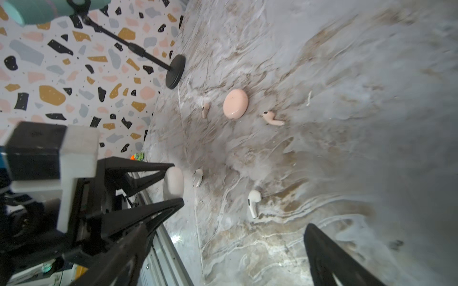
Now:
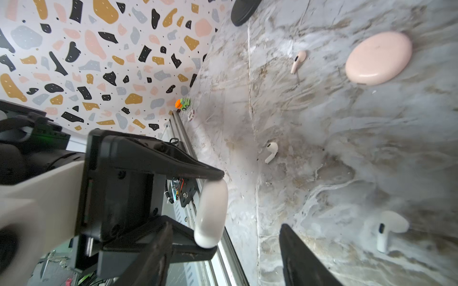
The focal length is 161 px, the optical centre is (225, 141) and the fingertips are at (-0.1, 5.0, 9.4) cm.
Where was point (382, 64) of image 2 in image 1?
[235, 106]
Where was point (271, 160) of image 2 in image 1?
[200, 183]
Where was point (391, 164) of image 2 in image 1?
[252, 161]
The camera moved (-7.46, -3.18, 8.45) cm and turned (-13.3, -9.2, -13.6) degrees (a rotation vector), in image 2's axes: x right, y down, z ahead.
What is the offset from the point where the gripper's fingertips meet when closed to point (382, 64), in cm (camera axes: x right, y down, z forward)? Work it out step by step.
Same point in image 1: (235, 106)
Lens distortion: small
Without the rotation = (235, 106) rotated by (13.3, 9.2, 13.6) degrees = (277, 70)
Disparity in x = 277 - 382 = -105 px
Pixels from centre = 277 - 225 = 52 px
Depth = (focal length * move right - pixels from centre * move ahead) / disparity = (161 * (-7.46) - 52 * 8.45) / (-105) = (-1201.06 - 439.4) / (-105) = -1640.46 / (-105) = 15.6 cm
Right of the camera ~ 15.3 cm
Down from the camera ~ -7.0 cm
Offset = (right, down, depth) - fingertips = (15.3, -7.0, 15.6) - (-0.1, 5.0, 9.4) = (15.4, -12.0, 6.2) cm
Is that point where the fingertips would close? no
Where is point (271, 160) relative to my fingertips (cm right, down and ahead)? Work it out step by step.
Same point in image 1: (200, 183)
Lens distortion: small
Without the rotation = (200, 183) rotated by (13.3, 9.2, 13.6) degrees = (222, 141)
Disparity in x = 222 - 271 = -49 px
Pixels from centre = 222 - 225 = -3 px
Depth = (focal length * move right - pixels from centre * move ahead) / disparity = (161 * (-7.46) - (-3) * 8.45) / (-49) = (-1201.06 - (-25.35)) / (-49) = -1175.71 / (-49) = 24.0 cm
Right of the camera ~ 6.8 cm
Down from the camera ~ 2.6 cm
Offset = (right, down, depth) - fingertips = (6.8, 2.6, 24.0) - (-0.1, 5.0, 9.4) = (6.9, -2.4, 14.6) cm
Is that point where the fingertips would close? no
